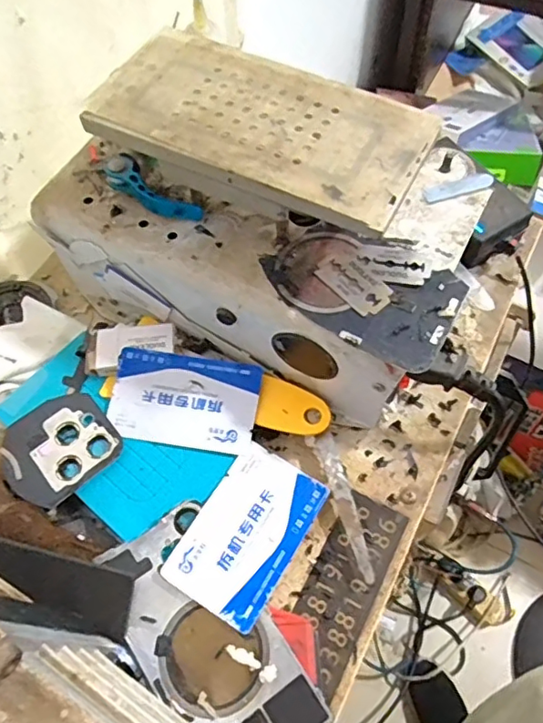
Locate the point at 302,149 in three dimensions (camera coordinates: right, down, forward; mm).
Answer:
(15, -101, 265)

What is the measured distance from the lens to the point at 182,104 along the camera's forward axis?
0.28 metres

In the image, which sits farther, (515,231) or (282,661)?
(515,231)

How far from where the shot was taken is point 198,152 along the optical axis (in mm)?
267

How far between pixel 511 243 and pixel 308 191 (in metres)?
0.19

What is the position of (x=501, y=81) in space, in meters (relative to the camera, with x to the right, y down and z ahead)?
(0.471, -0.574, 1.142)

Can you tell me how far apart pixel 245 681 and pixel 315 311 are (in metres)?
0.18

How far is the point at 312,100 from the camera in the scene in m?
0.28

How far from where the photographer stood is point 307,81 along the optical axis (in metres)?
0.29

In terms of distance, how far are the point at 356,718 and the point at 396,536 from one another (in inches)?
40.66

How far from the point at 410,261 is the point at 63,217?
19.9 cm

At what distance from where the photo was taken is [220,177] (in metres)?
0.27

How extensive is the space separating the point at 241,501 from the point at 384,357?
0.11 m

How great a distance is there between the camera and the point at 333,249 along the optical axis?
0.986 feet

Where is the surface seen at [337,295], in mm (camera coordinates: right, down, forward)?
(34, -34, 288)

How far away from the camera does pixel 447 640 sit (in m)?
1.21

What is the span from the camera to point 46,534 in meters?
0.29

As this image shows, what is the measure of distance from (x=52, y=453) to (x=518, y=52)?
1259mm

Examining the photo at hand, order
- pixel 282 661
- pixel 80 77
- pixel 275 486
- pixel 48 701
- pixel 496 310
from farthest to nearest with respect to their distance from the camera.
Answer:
1. pixel 80 77
2. pixel 496 310
3. pixel 275 486
4. pixel 282 661
5. pixel 48 701

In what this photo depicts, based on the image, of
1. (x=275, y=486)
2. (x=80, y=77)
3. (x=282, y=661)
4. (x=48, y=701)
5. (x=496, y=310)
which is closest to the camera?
(x=48, y=701)

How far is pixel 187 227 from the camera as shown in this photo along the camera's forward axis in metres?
0.31

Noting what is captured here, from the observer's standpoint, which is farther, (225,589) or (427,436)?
(427,436)

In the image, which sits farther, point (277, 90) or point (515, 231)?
point (515, 231)
